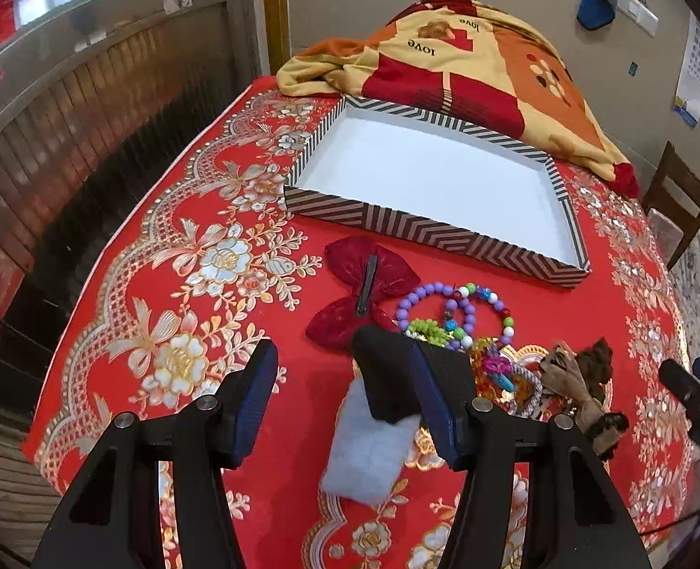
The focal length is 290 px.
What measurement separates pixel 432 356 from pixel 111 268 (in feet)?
1.072

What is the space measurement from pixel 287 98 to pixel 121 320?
43.7 centimetres

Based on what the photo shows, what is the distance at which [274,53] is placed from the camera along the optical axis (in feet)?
1.986

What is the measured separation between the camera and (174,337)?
0.215 m

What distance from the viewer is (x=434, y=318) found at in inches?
9.36

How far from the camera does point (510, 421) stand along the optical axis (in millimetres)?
67

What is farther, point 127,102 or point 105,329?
point 127,102

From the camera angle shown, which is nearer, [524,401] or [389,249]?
[524,401]

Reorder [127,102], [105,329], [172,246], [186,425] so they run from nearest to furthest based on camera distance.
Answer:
1. [186,425]
2. [105,329]
3. [172,246]
4. [127,102]

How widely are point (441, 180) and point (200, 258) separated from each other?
283 mm

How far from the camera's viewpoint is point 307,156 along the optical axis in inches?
11.80

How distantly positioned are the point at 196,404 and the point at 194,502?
35 mm

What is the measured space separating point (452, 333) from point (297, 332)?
122 millimetres

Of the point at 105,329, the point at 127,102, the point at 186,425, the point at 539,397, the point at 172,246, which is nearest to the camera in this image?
the point at 186,425

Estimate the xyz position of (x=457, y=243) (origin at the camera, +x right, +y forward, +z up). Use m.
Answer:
(0.101, 0.260, 0.038)

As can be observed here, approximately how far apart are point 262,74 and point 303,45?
0.516ft

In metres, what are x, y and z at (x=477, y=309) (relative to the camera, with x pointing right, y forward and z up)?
(0.114, 0.244, -0.022)

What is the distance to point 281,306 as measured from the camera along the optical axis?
0.777 feet

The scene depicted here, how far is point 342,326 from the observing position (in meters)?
0.216

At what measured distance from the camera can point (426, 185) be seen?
322mm

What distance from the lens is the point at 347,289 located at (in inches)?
9.78

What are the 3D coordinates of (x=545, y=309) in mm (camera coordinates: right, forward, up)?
(198, 249, -26)

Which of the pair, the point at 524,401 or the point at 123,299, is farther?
the point at 123,299
